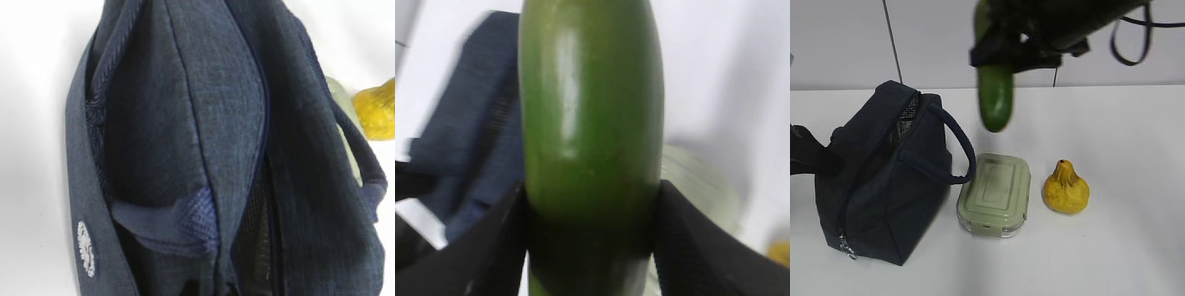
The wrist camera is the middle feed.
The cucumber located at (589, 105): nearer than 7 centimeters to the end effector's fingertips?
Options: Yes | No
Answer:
Yes
